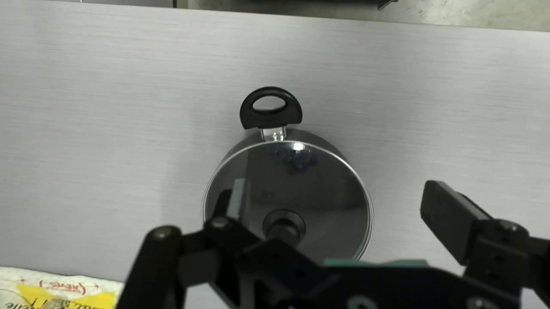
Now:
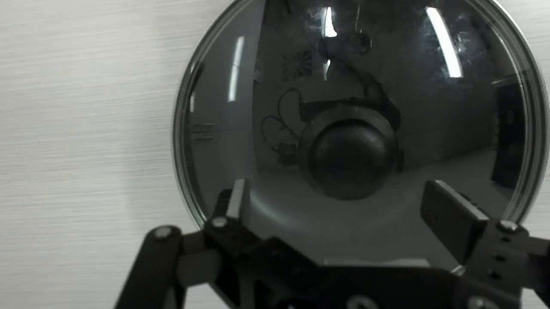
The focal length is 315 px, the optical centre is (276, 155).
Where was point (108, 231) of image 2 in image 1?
[147, 222]
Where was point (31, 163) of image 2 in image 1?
[102, 176]
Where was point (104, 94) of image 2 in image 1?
[156, 145]
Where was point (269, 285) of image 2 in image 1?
on the gripper
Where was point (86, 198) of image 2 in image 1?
[136, 202]
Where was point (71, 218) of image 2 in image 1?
[124, 211]
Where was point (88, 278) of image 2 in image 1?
[130, 247]
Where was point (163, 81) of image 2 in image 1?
[195, 145]
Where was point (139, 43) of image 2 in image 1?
[183, 120]
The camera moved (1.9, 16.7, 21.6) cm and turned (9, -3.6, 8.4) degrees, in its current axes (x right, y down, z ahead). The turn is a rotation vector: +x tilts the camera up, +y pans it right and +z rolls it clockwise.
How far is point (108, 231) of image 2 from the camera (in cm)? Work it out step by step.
Match in image 1: (147, 222)
Lens distortion: small
Corrected for the turn = (147, 222) rotated by (-9, 3.6, -8.4) degrees = (179, 291)
Shift in x = 179 - 108 = 71 px
Pixels from centre = 179 - 276 = -97 px
Depth = (focal length * move right - pixels from centre * move ahead) / shift = (315 * 1.9 - (-97) * 21.6) / 71 = (598.5 - (-2095.2)) / 71 = 2693.7 / 71 = 37.9 cm
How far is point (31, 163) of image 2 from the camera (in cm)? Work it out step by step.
Match in image 1: (102, 176)
Lens distortion: small
Corrected for the turn = (102, 176) rotated by (-9, 3.6, -8.4) degrees = (131, 249)
Shift in x = 131 - 31 = 100 px
Pixels from centre = 131 - 276 = -145 px
Depth = (focal length * move right - pixels from centre * move ahead) / shift = (315 * 1.9 - (-145) * 21.6) / 100 = (598.5 - (-3132)) / 100 = 3730.5 / 100 = 37.3 cm
